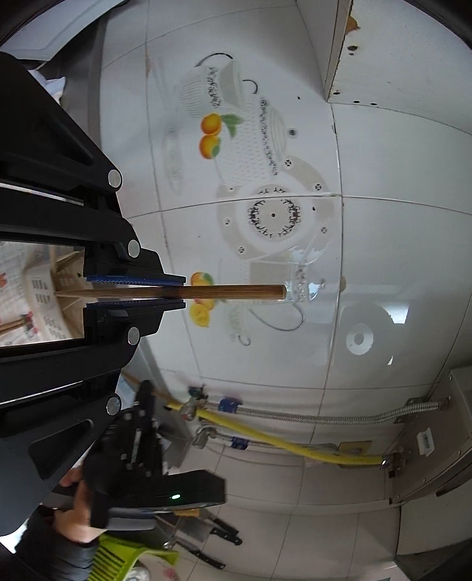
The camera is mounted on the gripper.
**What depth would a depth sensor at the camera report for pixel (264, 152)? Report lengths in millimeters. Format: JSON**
{"estimate_mm": 237}

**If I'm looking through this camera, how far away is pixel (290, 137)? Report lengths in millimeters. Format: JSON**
{"estimate_mm": 220}

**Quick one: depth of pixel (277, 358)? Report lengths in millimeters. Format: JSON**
{"estimate_mm": 369}

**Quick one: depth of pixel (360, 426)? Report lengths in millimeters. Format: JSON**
{"estimate_mm": 399}

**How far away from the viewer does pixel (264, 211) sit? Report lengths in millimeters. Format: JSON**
{"estimate_mm": 272}

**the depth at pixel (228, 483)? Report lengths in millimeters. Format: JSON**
{"estimate_mm": 462}

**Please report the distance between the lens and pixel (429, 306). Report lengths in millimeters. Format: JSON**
{"estimate_mm": 253}

